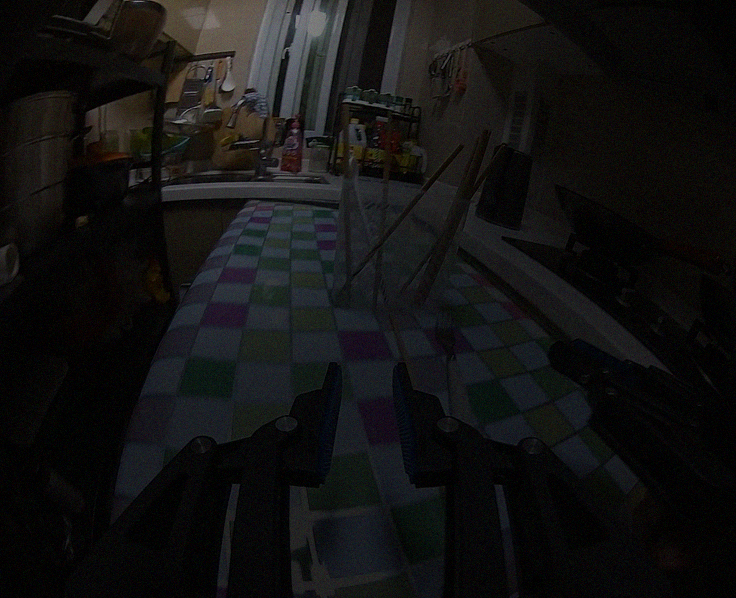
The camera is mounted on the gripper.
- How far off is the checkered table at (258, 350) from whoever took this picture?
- Around 0.255 m
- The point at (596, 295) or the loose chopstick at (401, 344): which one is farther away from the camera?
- The point at (596, 295)
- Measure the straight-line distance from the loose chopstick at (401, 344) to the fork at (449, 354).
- Around 0.054 m
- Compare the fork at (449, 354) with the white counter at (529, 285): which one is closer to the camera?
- The fork
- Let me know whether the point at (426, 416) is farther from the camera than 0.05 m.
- Yes
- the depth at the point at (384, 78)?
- Around 1.172 m
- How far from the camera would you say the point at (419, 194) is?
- Around 0.286 m
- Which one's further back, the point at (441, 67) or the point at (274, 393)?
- The point at (441, 67)
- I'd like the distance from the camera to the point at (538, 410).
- Around 0.231 m
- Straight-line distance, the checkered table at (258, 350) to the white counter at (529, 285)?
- Around 0.407 m
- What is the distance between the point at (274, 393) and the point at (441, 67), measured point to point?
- Around 1.372 m
